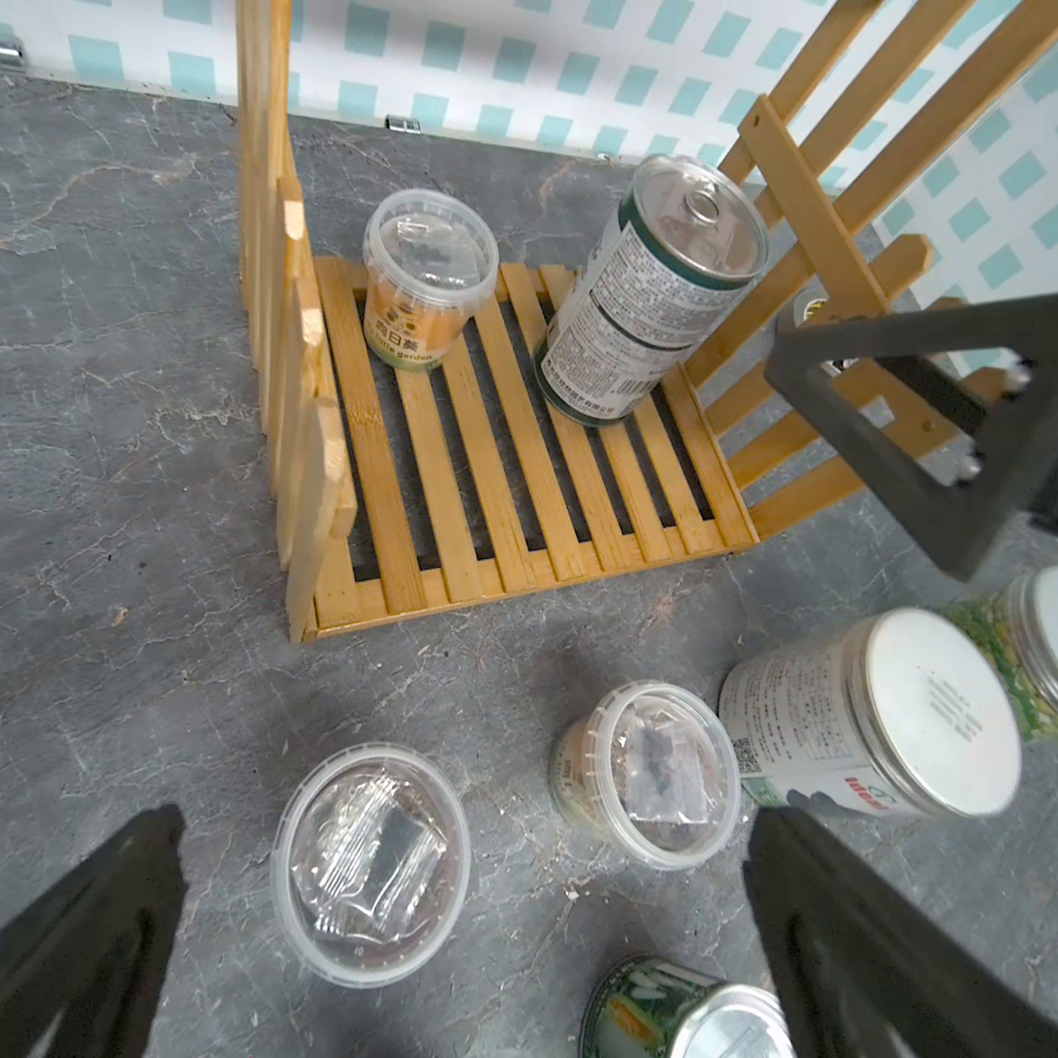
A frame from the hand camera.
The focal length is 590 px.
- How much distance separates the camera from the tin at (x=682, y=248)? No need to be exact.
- That's 27 cm.
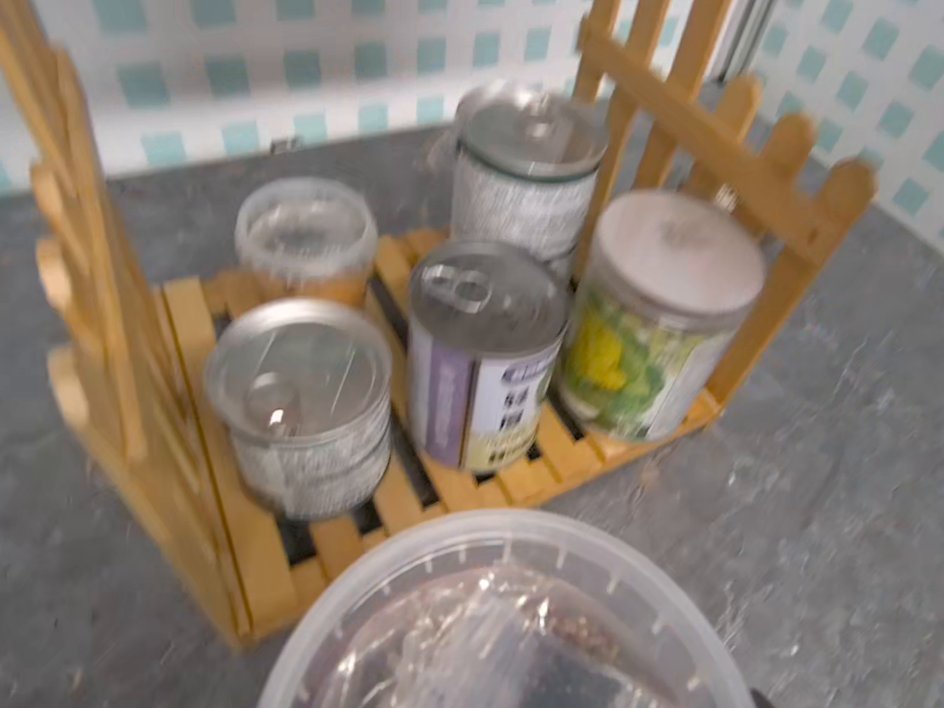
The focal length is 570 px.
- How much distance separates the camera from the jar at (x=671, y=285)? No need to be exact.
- That's 25 cm.
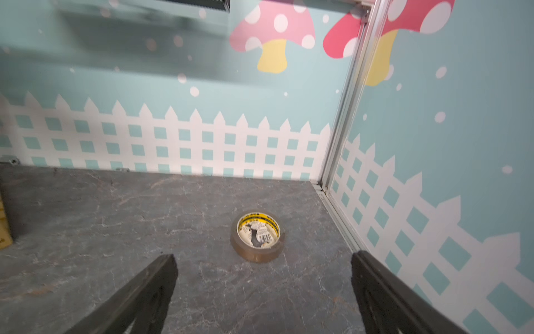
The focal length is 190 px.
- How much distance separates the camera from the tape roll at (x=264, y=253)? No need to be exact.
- That's 31 cm.
